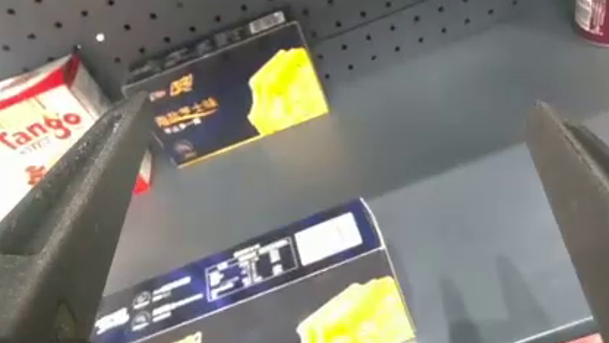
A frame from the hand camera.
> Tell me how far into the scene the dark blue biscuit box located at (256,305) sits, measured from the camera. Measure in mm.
Approximately 228 millimetres.
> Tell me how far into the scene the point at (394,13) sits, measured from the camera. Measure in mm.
Approximately 443 millimetres.
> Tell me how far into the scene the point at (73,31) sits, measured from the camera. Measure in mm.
Approximately 384 millimetres.
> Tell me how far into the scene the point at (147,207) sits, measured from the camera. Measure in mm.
Approximately 444 millimetres.
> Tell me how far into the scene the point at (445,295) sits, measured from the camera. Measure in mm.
Approximately 313 millimetres.
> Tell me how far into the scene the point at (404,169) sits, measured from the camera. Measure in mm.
Approximately 391 millimetres.
